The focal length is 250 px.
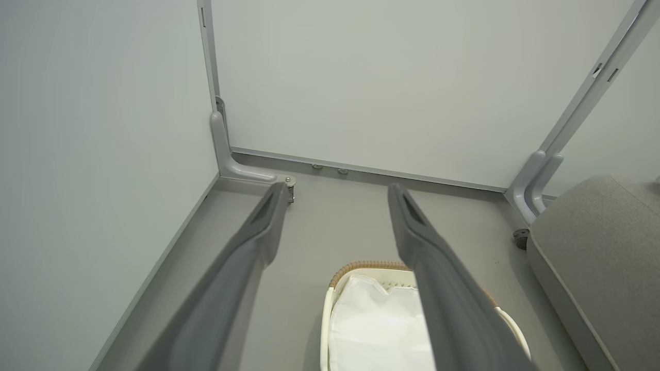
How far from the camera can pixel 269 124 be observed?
2.456ft

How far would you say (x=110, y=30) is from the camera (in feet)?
0.950

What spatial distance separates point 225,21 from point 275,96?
206mm

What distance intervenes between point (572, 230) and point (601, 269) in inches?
3.75

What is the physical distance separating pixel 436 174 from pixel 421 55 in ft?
1.258

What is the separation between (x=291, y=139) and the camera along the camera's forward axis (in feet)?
2.545

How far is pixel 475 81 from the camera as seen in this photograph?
2.130ft

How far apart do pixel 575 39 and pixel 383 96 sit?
47.8 centimetres

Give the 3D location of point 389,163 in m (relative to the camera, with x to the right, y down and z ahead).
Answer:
(0.190, -0.044, 0.814)

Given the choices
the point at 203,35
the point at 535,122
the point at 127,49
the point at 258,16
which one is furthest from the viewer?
the point at 535,122

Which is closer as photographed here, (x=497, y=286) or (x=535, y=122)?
(x=497, y=286)

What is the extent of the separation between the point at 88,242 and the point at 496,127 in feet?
3.025

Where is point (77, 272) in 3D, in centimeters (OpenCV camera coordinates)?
(-31.6, 11.9, 29.6)

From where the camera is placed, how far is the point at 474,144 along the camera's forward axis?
2.482 ft

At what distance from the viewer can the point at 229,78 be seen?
0.670 m

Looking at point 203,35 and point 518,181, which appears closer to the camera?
point 203,35

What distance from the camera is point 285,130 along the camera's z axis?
759mm

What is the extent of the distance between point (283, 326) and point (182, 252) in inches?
11.83

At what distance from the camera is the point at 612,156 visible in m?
0.761

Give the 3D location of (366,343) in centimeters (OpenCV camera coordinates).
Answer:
(6.3, 29.7, 44.1)

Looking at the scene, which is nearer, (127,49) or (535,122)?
(127,49)

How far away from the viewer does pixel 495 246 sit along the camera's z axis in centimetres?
73.6

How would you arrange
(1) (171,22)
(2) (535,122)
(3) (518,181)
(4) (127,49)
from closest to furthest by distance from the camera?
(4) (127,49)
(1) (171,22)
(2) (535,122)
(3) (518,181)
